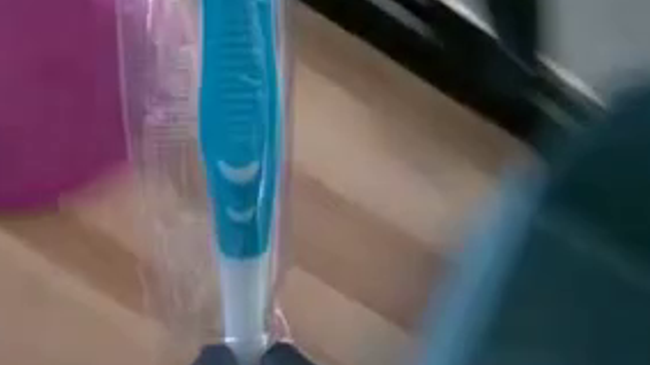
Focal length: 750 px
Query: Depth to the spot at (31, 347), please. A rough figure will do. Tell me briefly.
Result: Its depth is about 0.22 m.
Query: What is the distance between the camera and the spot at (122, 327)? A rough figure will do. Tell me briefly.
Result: It's roughly 0.23 m from the lens.
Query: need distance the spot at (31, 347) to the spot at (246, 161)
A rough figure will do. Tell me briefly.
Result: Roughly 0.15 m.
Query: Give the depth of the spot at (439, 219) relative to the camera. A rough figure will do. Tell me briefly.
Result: Approximately 0.29 m.
